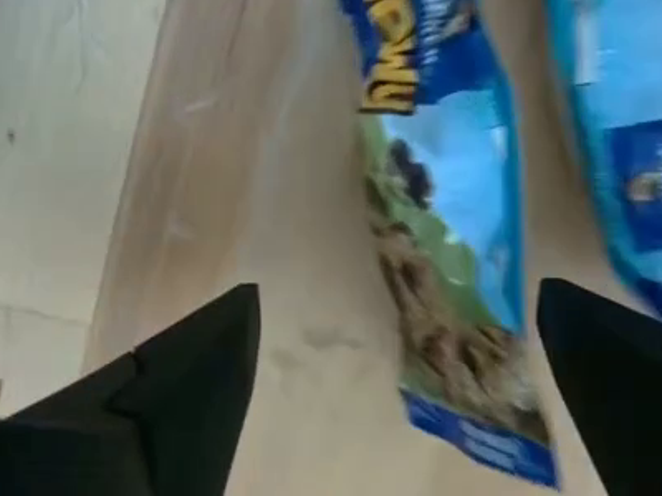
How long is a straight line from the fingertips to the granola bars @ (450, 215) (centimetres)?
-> 2.1 centimetres
